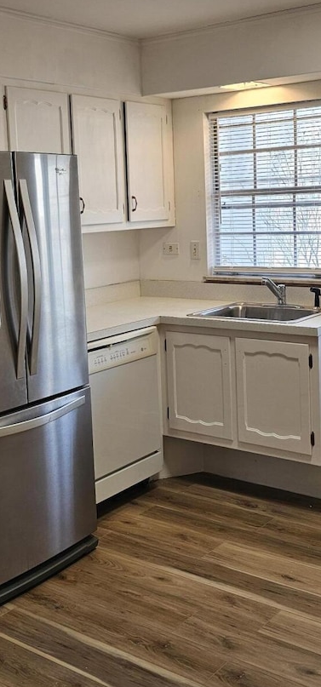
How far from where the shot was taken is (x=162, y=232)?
16.2 ft

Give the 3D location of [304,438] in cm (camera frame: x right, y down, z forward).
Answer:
(68, 44, 385)

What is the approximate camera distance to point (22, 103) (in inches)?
145

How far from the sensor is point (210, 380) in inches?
163

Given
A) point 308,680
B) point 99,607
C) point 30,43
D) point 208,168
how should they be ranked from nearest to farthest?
point 308,680 → point 99,607 → point 30,43 → point 208,168

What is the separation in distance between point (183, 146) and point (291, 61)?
1022 millimetres

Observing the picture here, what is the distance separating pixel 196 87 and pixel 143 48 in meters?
0.44

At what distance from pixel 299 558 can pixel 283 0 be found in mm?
2530

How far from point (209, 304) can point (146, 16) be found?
5.35 feet

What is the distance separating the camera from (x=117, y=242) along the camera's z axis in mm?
4848

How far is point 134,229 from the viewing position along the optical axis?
4667 mm

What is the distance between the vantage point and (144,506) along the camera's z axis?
412cm

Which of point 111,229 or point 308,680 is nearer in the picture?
point 308,680

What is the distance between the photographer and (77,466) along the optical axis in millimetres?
3457

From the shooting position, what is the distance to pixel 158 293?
16.4 ft

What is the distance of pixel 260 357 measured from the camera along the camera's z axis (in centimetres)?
392

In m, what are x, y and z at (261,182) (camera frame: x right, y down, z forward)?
(0.58, -0.92, 4.51)

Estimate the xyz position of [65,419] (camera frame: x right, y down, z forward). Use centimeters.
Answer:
(-39, 31, 336)

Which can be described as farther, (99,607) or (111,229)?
(111,229)

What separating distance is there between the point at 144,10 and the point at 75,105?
1.95 ft

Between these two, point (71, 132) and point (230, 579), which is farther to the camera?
point (71, 132)

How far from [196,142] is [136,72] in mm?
552

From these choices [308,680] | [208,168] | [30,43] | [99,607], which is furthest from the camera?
[208,168]
